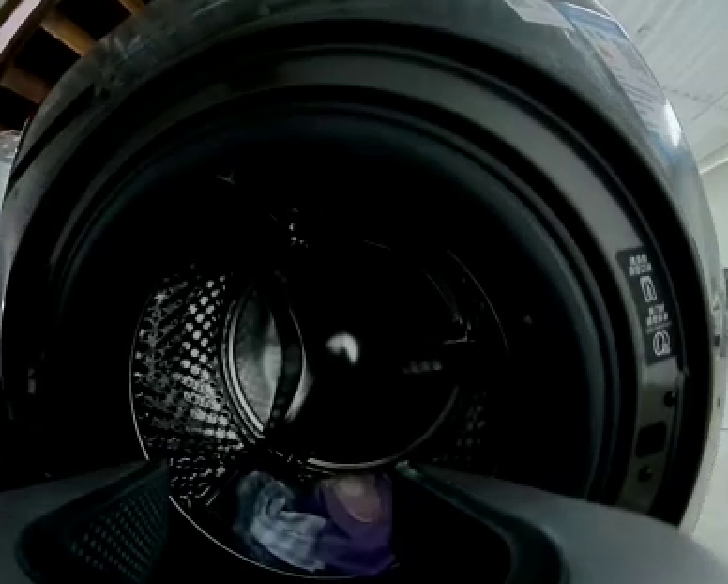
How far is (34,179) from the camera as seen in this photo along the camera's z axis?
13.3 centimetres

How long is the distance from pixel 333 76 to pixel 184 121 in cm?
8.9

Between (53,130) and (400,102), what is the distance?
0.925 feet

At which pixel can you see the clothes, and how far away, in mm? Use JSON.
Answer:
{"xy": [299, 522], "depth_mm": 229}

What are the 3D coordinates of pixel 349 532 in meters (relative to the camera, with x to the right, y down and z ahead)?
(0.000, 0.224, 0.217)

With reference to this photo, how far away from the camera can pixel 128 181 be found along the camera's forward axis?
0.445 ft

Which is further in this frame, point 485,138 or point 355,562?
point 355,562

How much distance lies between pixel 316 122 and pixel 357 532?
0.32 metres

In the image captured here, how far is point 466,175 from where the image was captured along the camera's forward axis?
12.9 centimetres

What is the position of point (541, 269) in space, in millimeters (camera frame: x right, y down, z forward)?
(80, -11, 126)

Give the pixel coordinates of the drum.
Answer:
(214,350)

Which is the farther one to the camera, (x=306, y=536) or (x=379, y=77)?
(x=306, y=536)

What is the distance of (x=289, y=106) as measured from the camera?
134 millimetres

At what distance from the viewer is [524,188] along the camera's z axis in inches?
4.91

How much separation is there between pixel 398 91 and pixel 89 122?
8.23 inches

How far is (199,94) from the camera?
0.14 m

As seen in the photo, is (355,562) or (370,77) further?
(355,562)

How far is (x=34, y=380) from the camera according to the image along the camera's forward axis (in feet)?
0.41

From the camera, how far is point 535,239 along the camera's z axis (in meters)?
0.12
